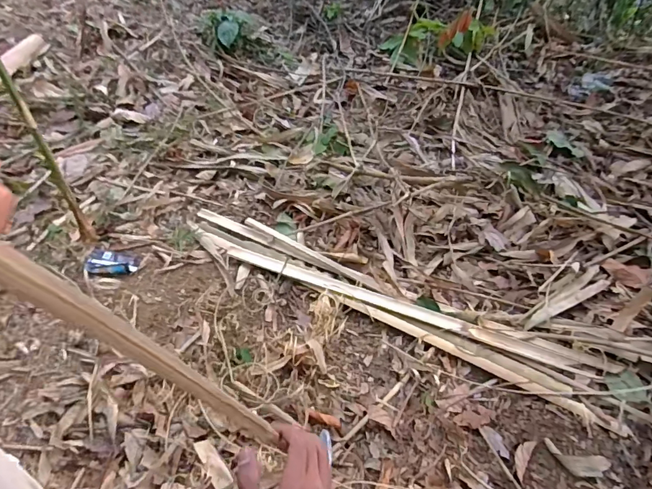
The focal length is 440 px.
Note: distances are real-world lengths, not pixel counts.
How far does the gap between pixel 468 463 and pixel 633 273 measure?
2.095ft

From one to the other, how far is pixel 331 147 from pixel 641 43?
132.7 centimetres

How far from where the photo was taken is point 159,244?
37.08 inches

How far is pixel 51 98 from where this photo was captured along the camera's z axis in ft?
4.18

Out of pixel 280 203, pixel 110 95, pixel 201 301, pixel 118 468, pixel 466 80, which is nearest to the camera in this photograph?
pixel 118 468

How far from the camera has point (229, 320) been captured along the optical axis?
0.83 metres

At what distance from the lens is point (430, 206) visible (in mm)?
1102

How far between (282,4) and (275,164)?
1157 mm

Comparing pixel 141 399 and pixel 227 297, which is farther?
pixel 227 297

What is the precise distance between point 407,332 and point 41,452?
632 millimetres

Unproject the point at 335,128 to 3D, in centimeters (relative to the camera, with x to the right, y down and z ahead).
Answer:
(2.7, -34.3, 128.8)

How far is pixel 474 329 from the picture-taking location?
85.7 cm

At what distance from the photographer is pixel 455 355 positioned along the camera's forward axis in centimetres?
81.1

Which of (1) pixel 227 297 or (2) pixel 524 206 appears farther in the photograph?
(2) pixel 524 206

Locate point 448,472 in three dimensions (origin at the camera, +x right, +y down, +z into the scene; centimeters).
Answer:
(19.4, 36.1, 69.1)

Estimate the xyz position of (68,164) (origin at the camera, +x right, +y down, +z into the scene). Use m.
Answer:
(-0.652, -0.203, 1.106)

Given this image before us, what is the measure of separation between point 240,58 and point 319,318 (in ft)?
3.92

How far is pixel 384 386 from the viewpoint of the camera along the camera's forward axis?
0.77m

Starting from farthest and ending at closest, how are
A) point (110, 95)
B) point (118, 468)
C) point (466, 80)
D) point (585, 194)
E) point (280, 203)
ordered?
point (466, 80)
point (110, 95)
point (585, 194)
point (280, 203)
point (118, 468)

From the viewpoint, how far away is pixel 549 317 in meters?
0.89

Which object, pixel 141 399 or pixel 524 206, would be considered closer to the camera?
pixel 141 399

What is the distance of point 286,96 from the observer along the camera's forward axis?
1.44 metres

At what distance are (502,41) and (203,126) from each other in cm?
119.6
